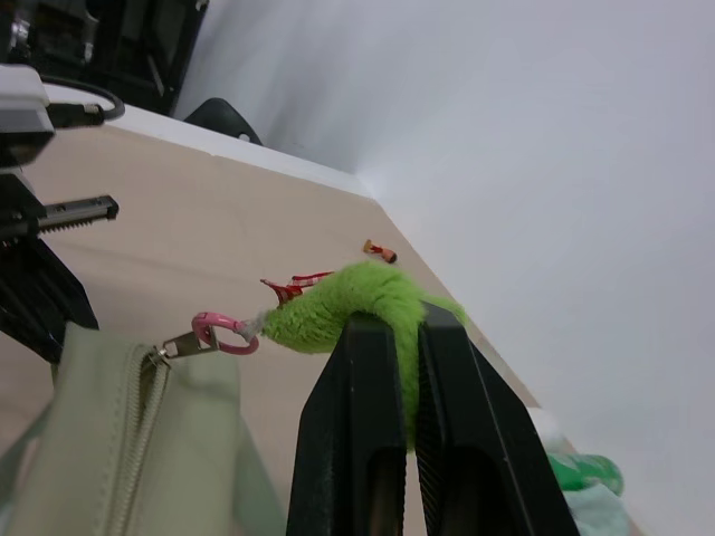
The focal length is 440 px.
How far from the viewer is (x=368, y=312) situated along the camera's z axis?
0.09 meters

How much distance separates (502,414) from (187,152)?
0.73 metres

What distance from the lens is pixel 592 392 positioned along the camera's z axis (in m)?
0.61

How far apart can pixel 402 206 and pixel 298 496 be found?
0.88 meters

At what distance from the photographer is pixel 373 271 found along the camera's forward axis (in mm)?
92

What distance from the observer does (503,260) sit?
741 millimetres

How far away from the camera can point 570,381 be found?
0.63m

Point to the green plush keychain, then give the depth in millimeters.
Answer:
[345, 304], 94 millimeters

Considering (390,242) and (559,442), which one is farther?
(390,242)

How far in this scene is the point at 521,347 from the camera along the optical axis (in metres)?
0.70

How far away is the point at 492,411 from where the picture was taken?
64 millimetres

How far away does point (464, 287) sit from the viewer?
78.7 centimetres

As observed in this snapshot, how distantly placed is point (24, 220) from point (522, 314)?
0.67 meters

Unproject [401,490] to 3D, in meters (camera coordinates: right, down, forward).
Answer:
(0.007, 0.031, 0.062)

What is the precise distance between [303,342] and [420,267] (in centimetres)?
73.6

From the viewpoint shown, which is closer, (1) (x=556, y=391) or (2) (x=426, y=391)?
(2) (x=426, y=391)

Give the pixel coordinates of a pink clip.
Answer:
(218, 334)

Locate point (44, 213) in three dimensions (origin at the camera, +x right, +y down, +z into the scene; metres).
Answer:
(-0.134, -0.023, 0.189)

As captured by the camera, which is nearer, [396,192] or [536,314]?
[536,314]
